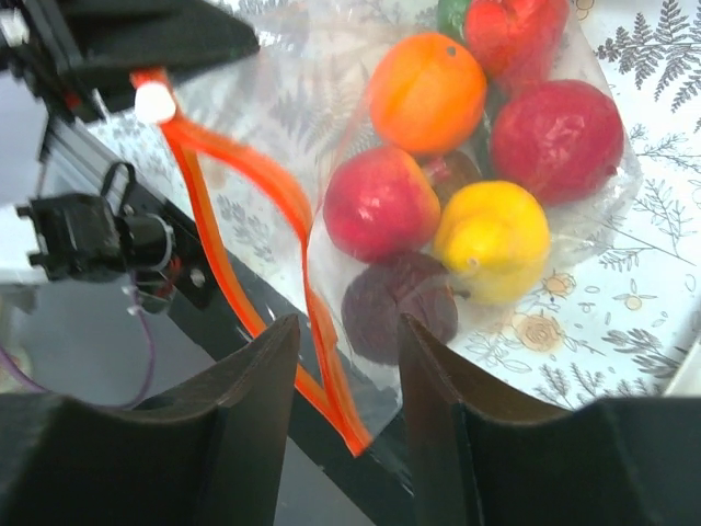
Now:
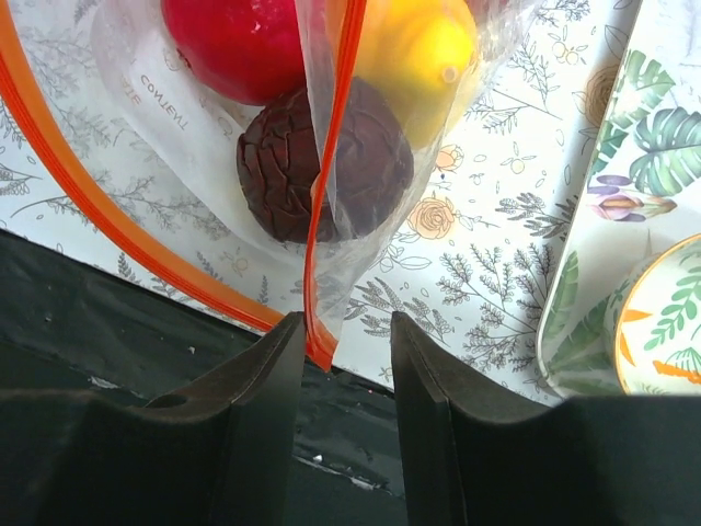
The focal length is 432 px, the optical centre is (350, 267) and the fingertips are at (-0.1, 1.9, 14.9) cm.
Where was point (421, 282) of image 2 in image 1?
[519, 383]
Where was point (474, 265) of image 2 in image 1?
[573, 383]
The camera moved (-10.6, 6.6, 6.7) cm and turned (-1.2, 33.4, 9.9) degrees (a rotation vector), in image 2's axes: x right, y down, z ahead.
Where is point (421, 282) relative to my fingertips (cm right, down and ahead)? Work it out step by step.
In image 1: (519, 383)
Lens distortion: small
With the camera's turn undone = (519, 383) rotated by (1.2, -33.4, -9.9) degrees = (275, 359)
Parallax in x = 275 - 421 = -146 px
Pixels from centre = 275 - 350 = -75 px
Depth = (focal length * move right - pixels from centre * move ahead) / parallax = (432 * (-10.6) - (-75) * 6.7) / (-146) = (-4579.2 - (-502.5)) / (-146) = -4076.7 / (-146) = 27.9 cm
Right of the camera = (x - centre x) * depth / focal length = (421 - 350) * 27.9 / 432 = 4.6 cm
Down from the camera = (y - centre y) * depth / focal length = (282 - 267) * 27.9 / 432 = 1.0 cm
From the fingertips = (right, down, depth) - fingertips = (4.6, 1.0, 27.9) - (-0.1, 1.9, 14.9) = (4.7, -0.9, 13.0) cm
Between the fingers? no
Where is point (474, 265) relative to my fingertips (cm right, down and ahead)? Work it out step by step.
In image 1: (573, 383)
Lens distortion: small
With the camera's turn undone = (573, 383) rotated by (1.2, -33.4, -9.9) degrees = (318, 346)
Parallax in x = 318 - 474 = -156 px
Pixels from centre = 318 - 350 = -32 px
Depth = (focal length * move right - pixels from centre * move ahead) / parallax = (432 * (-10.6) - (-32) * 6.7) / (-156) = (-4579.2 - (-214.4)) / (-156) = -4364.8 / (-156) = 28.0 cm
Right of the camera = (x - centre x) * depth / focal length = (474 - 350) * 28.0 / 432 = 8.0 cm
Down from the camera = (y - centre y) * depth / focal length = (265 - 267) * 28.0 / 432 = -0.1 cm
From the fingertips = (right, down, depth) - fingertips = (8.0, -0.1, 28.0) - (-0.1, 1.9, 14.9) = (8.1, -2.0, 13.1) cm
Between the fingers? no
